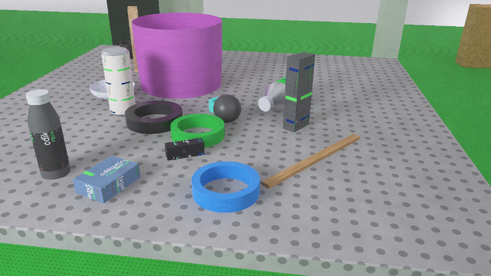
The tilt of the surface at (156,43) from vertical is 1 degree.
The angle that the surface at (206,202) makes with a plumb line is 0 degrees.
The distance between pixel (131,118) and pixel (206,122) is 14.4 centimetres.
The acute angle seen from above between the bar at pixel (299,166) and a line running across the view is 43 degrees.
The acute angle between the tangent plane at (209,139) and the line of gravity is 0 degrees.
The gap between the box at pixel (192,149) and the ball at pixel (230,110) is 10.1 centimetres.
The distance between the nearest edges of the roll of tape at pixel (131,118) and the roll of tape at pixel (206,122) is 0.7 centimetres.
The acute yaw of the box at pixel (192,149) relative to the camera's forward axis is 70 degrees.
